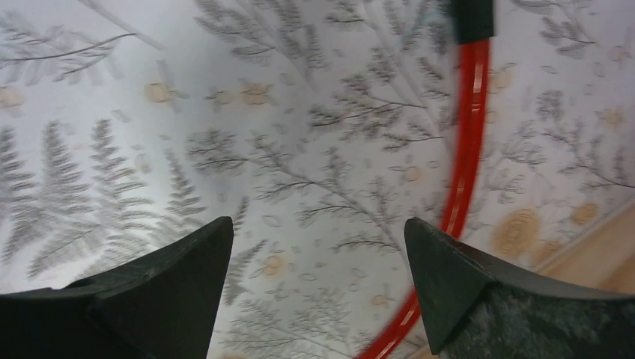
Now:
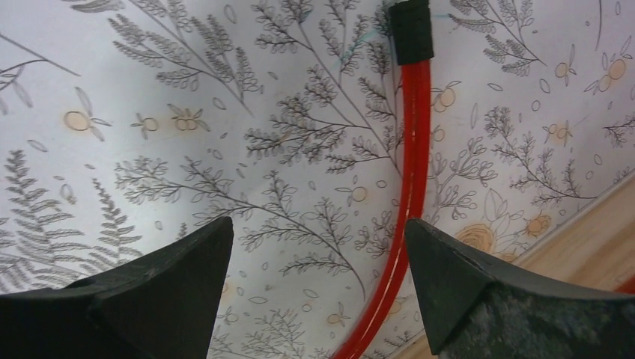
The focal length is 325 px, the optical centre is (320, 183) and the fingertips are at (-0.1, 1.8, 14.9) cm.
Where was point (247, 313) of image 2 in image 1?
[297, 290]
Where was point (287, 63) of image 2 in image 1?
[352, 41]
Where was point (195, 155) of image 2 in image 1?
[260, 130]
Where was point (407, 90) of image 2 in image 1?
[465, 70]
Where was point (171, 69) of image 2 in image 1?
[244, 45]
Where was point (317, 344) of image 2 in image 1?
[361, 325]
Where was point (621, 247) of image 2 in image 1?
out of view
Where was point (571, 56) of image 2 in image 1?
[626, 39]
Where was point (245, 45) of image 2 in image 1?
[314, 23]
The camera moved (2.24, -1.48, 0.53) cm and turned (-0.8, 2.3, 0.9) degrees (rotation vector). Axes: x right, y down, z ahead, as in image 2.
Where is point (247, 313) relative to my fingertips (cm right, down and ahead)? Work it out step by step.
In image 1: (297, 290)
Lens distortion: small
Corrected for the turn = (297, 290) rotated by (0.8, -2.3, -0.9) degrees = (286, 286)
Disparity in x = 286 - 247 = 39 px
Pixels from centre = 286 - 320 = -34 px
Depth = (focal length * move right - pixels from centre * move ahead) / disparity = (325 * 2.24 - (-34) * 0.53) / 39 = (728 - (-18.02)) / 39 = 746.02 / 39 = 19.1 cm
Right of the camera = (x - centre x) * depth / focal length = (247 - 320) * 19.1 / 325 = -4.3 cm
Down from the camera = (y - centre y) * depth / focal length = (313 - 183) * 19.1 / 325 = 7.6 cm
Offset = (right, down, depth) - fingertips = (-4.3, 7.6, 19.1) - (-0.1, 1.8, 14.9) = (-4.2, 5.8, 4.2) cm
Is that point where the fingertips would close? no
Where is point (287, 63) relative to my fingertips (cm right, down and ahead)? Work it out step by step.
In image 1: (352, 41)
Lens distortion: small
Corrected for the turn = (352, 41) rotated by (0.8, -2.3, -0.9) degrees = (337, 36)
Disparity in x = 337 - 287 = 50 px
Pixels from centre = 337 - 320 = 17 px
Depth = (focal length * move right - pixels from centre * move ahead) / disparity = (325 * 2.24 - 17 * 0.53) / 50 = (728 - 9.01) / 50 = 718.99 / 50 = 14.4 cm
Right of the camera = (x - centre x) * depth / focal length = (287 - 320) * 14.4 / 325 = -1.5 cm
Down from the camera = (y - centre y) * depth / focal length = (63 - 183) * 14.4 / 325 = -5.3 cm
Offset = (right, down, depth) - fingertips = (-1.5, -5.3, 14.4) - (-0.1, 1.8, 14.9) = (-1.4, -7.1, -0.5) cm
Is that point where the fingertips would close? no
